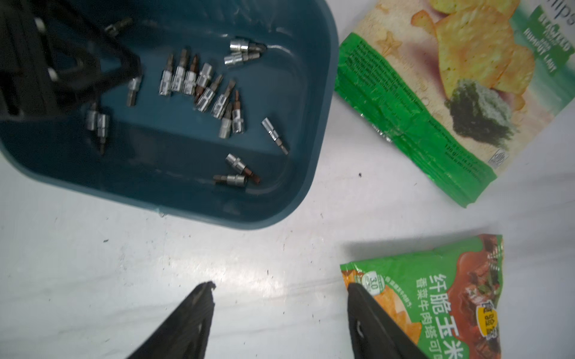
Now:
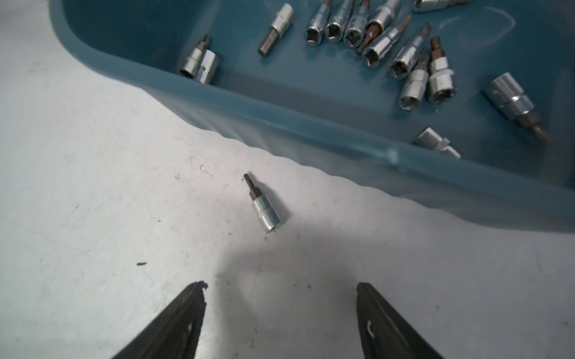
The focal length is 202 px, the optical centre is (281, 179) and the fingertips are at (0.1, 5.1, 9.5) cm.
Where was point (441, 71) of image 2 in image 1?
[237, 120]
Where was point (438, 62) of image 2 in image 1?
[236, 112]
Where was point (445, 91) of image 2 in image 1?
[239, 132]
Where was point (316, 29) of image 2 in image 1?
[164, 86]
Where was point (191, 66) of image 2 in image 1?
[93, 126]
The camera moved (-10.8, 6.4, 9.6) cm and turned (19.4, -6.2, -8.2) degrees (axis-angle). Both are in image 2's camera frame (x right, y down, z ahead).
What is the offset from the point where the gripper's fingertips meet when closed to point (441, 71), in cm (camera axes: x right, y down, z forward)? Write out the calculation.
Same point in image 1: (237, 120)
Lens distortion: small
Corrected for the turn = (237, 120) rotated by (-19.4, 6.2, 8.2) degrees = (264, 186)
Shift in x = 264 - 441 = -177 px
Pixels from centre = 264 - 281 = -17 px
Depth = (focal length × move right - pixels from centre × move ahead) / shift = (202 × (-10.8) - (-17) × 9.6) / (-177) = (-2181.6 - (-163.2)) / (-177) = -2018.4 / (-177) = 11.4 cm
Right of the camera ≈ 9.1 cm
Down from the camera ≈ -5.7 cm
From the fingertips = (right, down, depth) - fingertips = (9.1, -5.7, 11.4) - (0.1, 5.1, 9.5) = (9.0, -10.8, 1.9) cm
Between the fingers? no
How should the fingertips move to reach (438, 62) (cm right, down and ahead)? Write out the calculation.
Same point in image 1: (236, 112)
Lens distortion: small
Corrected for the turn = (236, 112) rotated by (-19.4, 6.2, 8.2) degrees = (265, 179)
Shift in x = 265 - 438 = -173 px
Pixels from centre = 265 - 281 = -16 px
Depth = (focal length × move right - pixels from centre × move ahead) / shift = (202 × (-10.8) - (-16) × 9.6) / (-173) = (-2181.6 - (-153.6)) / (-173) = -2028 / (-173) = 11.7 cm
Right of the camera ≈ 9.1 cm
Down from the camera ≈ -6.4 cm
From the fingertips = (right, down, depth) - fingertips = (9.1, -6.4, 11.7) - (0.1, 5.1, 9.5) = (9.0, -11.5, 2.2) cm
Between the fingers? no
